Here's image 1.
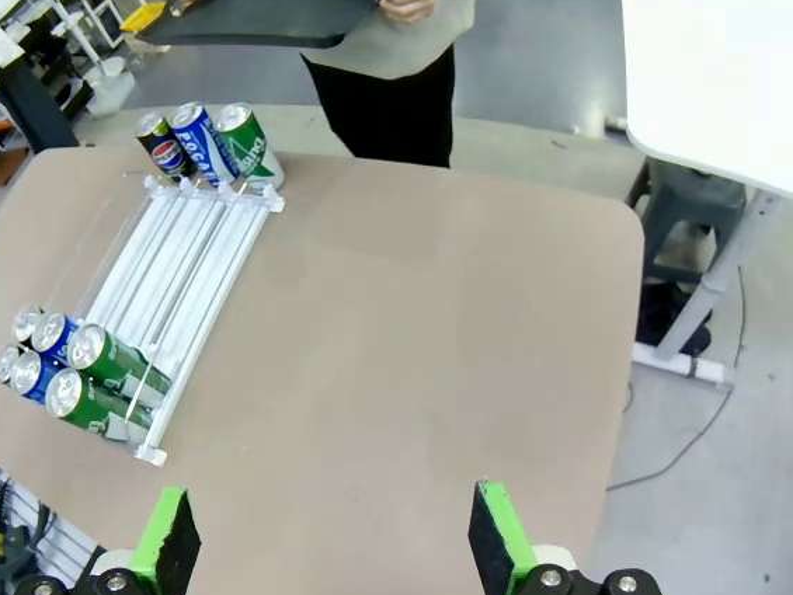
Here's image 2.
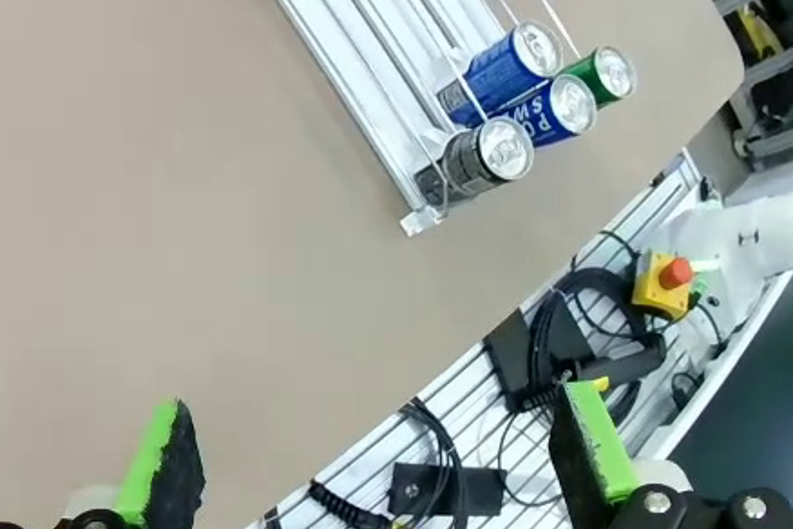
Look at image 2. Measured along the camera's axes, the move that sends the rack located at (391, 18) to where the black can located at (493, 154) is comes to 6.5 cm to the right, 15.0 cm down and 12.8 cm back.
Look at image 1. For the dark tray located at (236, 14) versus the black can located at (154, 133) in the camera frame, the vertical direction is up.
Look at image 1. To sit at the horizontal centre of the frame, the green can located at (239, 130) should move right.
